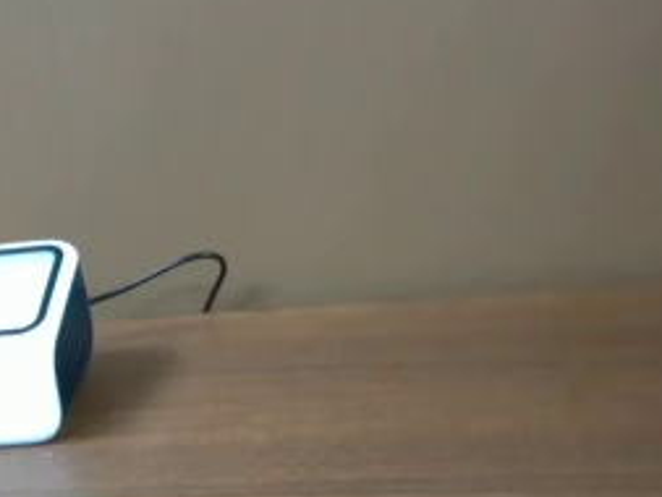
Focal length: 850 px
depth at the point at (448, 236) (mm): 634
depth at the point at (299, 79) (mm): 599
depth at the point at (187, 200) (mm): 631
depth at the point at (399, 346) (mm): 562
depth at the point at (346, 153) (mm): 615
